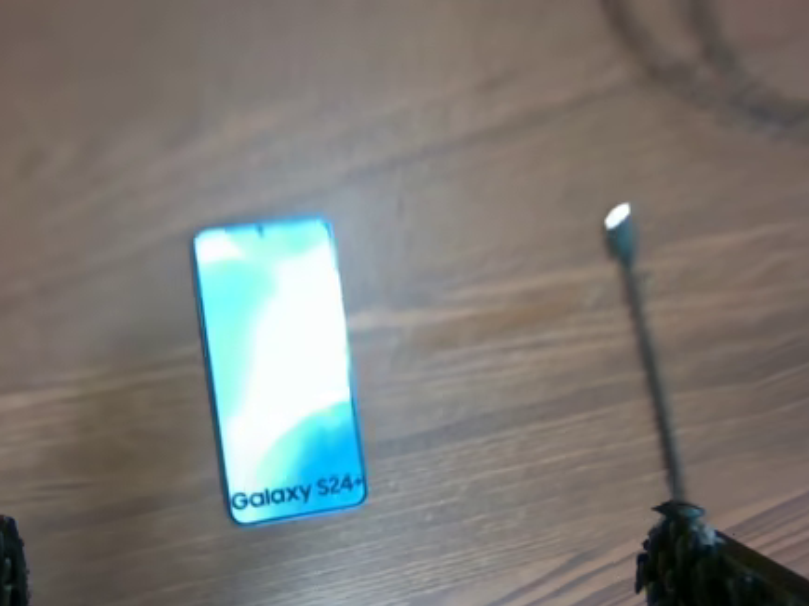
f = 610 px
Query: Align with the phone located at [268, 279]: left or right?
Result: left
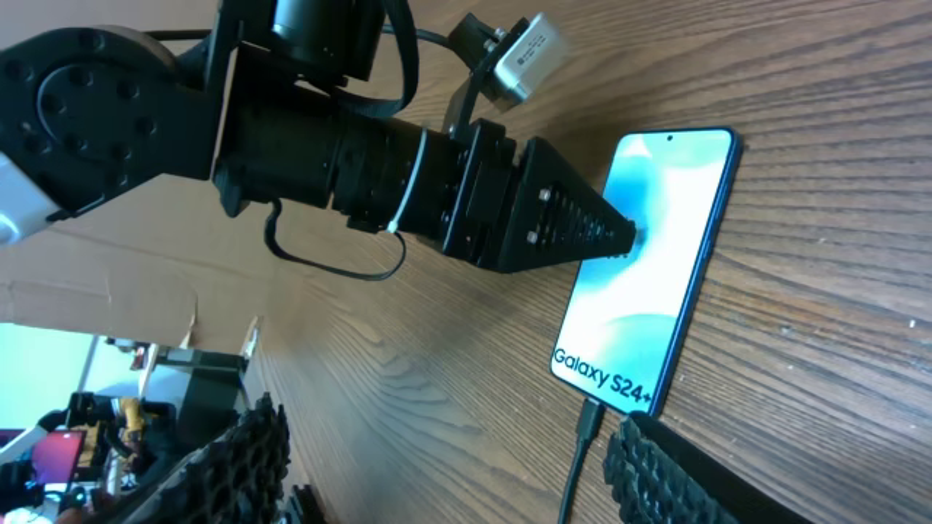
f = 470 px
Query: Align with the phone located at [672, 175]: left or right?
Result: right
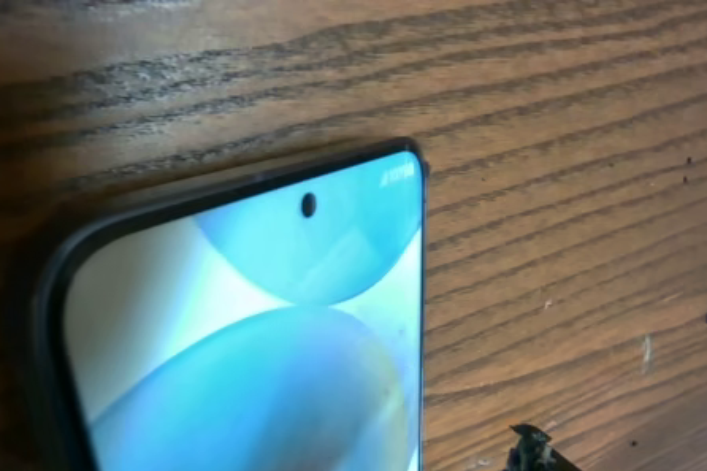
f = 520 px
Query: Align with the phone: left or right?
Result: left
